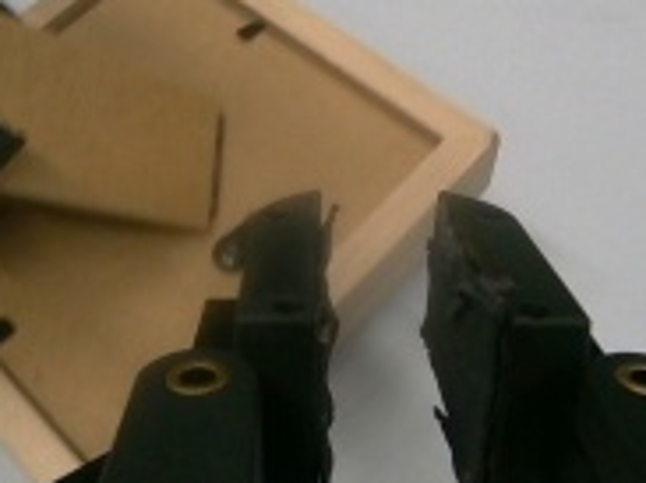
Question: How distant is the stand located at column 68, row 128 from point column 633, row 438?
[A] 6.2 cm
[B] 12.9 cm
Answer: B

Question: What is the direct line distance between point column 400, row 445 and point column 527, row 111?
[A] 12.5 cm
[B] 22.4 cm
Answer: A

Question: does the camera sit more than 8.2 cm from the stand located at column 68, row 128
[A] No
[B] Yes
Answer: B

Question: Please report the distance between the lens and point column 633, row 438.
[A] 2.8 cm
[B] 13.4 cm
[C] 1.3 cm
[D] 6.1 cm
Answer: D

Question: What distance is there between point column 559, row 428 and point column 538, row 135?
[A] 18.4 cm
[B] 34.2 cm
[C] 9.9 cm
[D] 63.7 cm
Answer: A

Question: Let me know the depth of point column 527, row 111.
[A] 25.2 cm
[B] 51.9 cm
[C] 5.9 cm
[D] 12.2 cm
Answer: A

Question: Check whether the distance from the camera to point column 538, row 135 is below 11 cm.
[A] Yes
[B] No
Answer: B

Question: Next: point column 615, row 37 or point column 400, row 445, which is closer to the camera?
[A] point column 400, row 445
[B] point column 615, row 37
Answer: A

